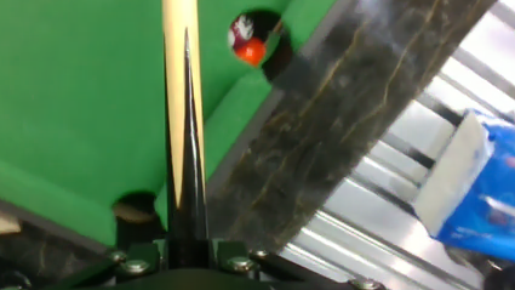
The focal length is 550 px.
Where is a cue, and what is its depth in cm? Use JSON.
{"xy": [187, 214], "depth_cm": 16.1}
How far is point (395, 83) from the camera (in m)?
0.393
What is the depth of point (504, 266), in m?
0.435
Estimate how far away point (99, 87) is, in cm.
32.3
